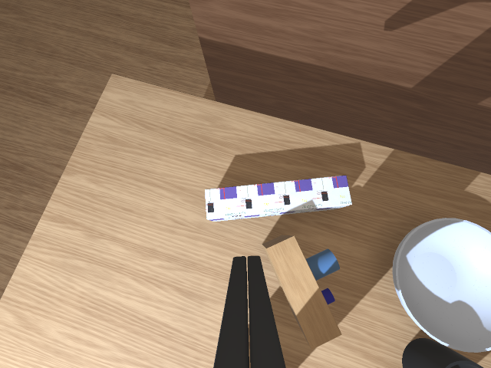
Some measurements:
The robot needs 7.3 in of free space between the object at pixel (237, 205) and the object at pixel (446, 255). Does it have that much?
no

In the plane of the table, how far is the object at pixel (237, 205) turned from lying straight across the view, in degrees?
6

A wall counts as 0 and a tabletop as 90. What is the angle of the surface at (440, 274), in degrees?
90

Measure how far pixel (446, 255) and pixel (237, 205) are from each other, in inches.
13.1

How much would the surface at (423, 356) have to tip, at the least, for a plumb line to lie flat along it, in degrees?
2

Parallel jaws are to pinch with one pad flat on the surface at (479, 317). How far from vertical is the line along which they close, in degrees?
47

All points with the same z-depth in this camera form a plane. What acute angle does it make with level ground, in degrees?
12

